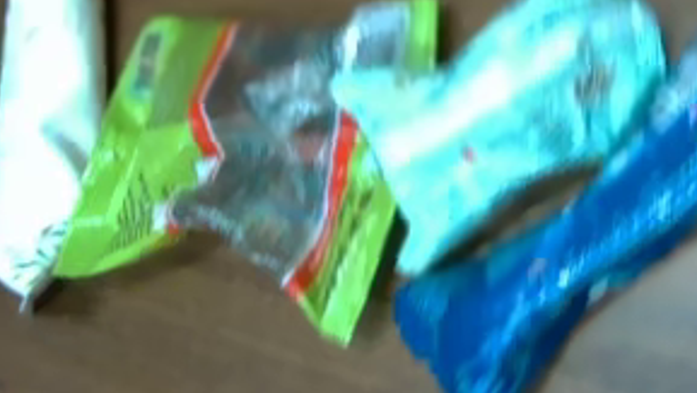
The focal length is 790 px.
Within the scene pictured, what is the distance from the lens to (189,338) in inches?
15.03

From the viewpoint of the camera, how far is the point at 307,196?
13.20 inches

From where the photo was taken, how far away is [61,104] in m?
0.41

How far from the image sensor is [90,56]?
42.3 cm

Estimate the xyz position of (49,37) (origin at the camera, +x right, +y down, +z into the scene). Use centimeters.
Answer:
(-16.1, -8.6, 41.6)

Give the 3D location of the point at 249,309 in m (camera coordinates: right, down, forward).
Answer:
(-0.045, 0.050, 0.364)

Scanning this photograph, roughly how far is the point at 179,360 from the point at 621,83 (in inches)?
9.48

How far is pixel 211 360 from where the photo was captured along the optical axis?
1.221 feet

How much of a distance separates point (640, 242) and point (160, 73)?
0.25m

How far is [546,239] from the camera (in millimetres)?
247

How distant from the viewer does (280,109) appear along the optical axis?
0.33 metres

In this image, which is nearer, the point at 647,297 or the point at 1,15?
the point at 647,297

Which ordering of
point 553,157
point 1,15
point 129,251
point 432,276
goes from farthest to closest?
point 1,15
point 129,251
point 432,276
point 553,157

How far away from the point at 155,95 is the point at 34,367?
169mm

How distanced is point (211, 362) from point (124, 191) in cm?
9.2

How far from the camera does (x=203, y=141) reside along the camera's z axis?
35.7 centimetres

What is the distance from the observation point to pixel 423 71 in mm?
286

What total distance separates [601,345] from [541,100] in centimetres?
8.9

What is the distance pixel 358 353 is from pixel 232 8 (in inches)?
7.36

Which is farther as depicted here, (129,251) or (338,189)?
(129,251)

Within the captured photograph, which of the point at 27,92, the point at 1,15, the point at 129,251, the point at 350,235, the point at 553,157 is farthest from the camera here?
the point at 1,15

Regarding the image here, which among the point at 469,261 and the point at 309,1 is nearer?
the point at 469,261

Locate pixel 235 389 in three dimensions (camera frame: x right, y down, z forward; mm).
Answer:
(-50, 85, 363)
